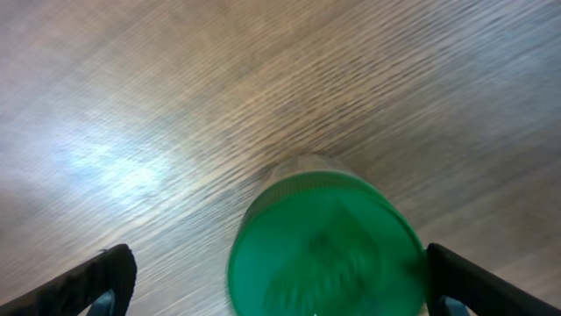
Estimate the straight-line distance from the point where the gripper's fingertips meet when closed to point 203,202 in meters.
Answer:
0.098

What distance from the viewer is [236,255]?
0.092 metres

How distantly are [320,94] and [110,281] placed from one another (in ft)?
0.440

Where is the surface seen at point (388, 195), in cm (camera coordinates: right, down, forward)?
(6.5, 2.2, 17.3)

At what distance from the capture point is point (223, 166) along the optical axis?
17.7 cm

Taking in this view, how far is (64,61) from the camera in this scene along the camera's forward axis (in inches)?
6.87

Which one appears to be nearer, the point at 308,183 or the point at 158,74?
the point at 308,183

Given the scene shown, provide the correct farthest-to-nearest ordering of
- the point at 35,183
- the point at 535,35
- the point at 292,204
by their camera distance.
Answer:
the point at 35,183 → the point at 535,35 → the point at 292,204

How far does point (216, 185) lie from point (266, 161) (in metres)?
0.035

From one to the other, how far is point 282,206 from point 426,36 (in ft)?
0.446

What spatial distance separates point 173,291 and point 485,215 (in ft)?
0.671

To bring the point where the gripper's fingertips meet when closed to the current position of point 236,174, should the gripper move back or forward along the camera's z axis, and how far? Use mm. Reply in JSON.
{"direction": "forward", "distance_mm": 82}

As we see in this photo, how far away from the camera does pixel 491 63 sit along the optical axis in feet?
0.521

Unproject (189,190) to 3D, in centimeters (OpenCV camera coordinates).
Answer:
(-5.8, 2.0, 18.0)

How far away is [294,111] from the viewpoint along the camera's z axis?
170 mm

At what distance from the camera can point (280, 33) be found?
0.164m

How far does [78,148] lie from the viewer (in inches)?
7.13

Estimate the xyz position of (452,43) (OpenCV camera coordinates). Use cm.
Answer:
(9.6, -6.5, 15.8)

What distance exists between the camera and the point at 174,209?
0.182 meters

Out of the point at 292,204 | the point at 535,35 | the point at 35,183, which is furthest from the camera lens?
the point at 35,183

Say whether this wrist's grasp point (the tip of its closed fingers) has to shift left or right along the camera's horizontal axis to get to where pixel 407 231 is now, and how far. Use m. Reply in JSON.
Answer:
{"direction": "right", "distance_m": 0.040}

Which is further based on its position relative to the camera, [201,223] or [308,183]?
[201,223]

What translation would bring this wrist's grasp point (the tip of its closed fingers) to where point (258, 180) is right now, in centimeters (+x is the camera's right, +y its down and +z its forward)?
(-1.3, -2.0, 8.1)

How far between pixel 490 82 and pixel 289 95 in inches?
4.51

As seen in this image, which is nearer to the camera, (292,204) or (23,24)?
(292,204)

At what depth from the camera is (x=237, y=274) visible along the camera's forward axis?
0.301 ft
